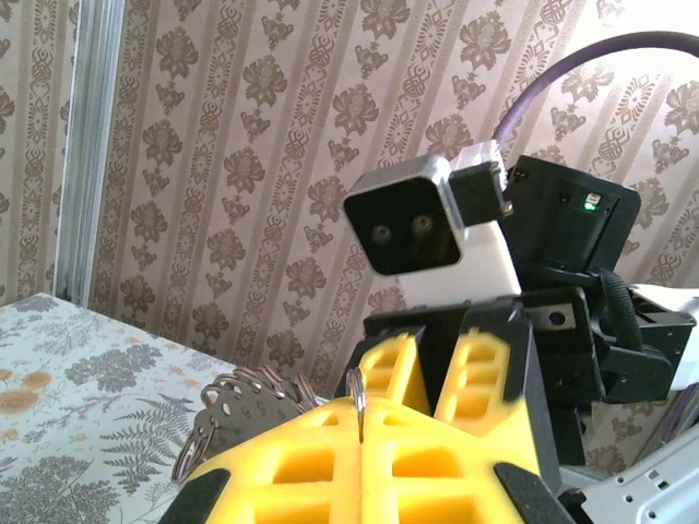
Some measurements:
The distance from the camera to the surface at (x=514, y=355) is 13.6 cm.
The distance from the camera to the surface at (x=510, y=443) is 11.2 cm.
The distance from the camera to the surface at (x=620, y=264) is 61.3 cm.
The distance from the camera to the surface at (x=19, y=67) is 54.8 cm.
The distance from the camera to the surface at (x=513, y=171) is 23.7 cm.
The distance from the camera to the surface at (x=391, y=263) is 18.0 cm.
